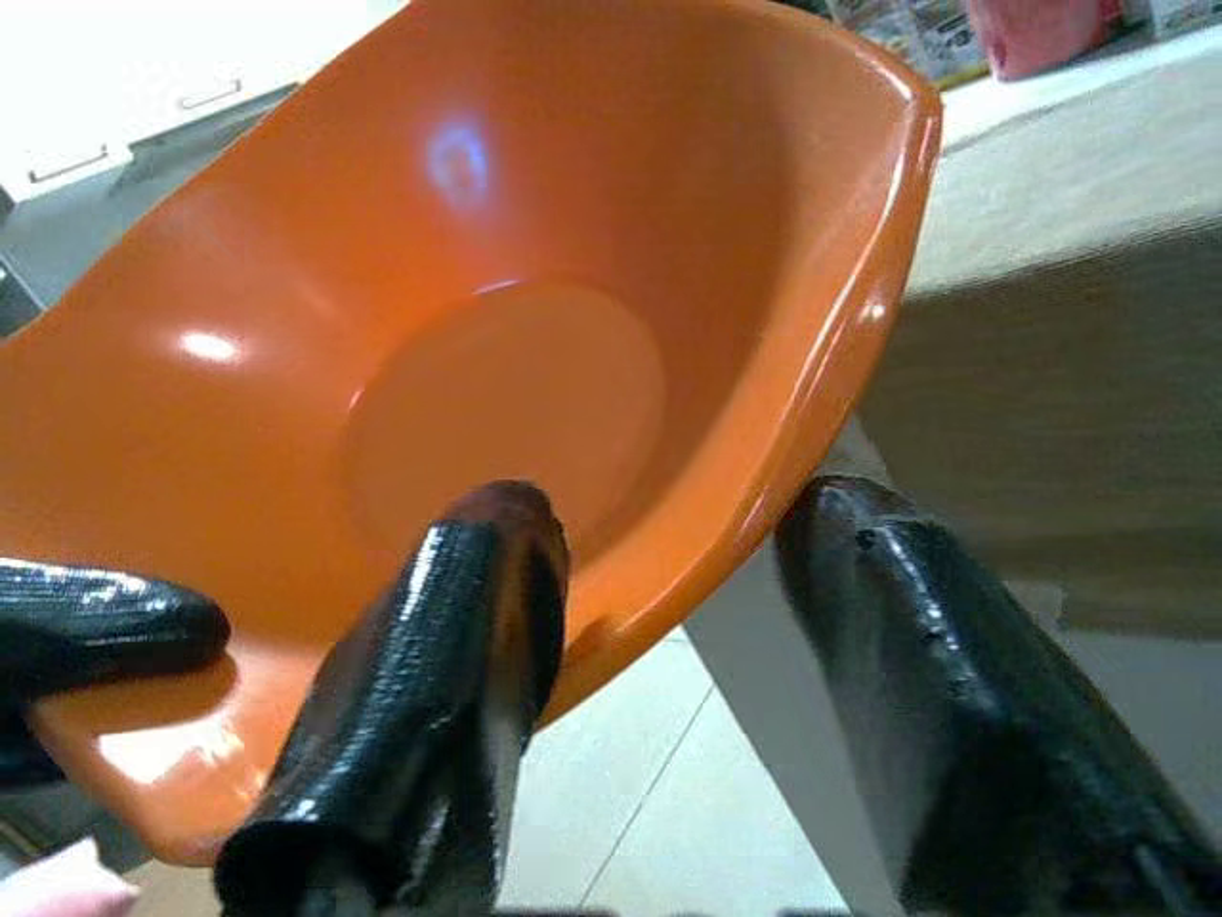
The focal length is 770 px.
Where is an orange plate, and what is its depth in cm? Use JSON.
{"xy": [583, 249], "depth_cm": 20.8}
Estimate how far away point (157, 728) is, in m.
0.132
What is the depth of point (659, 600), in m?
0.093
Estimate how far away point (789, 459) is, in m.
0.094
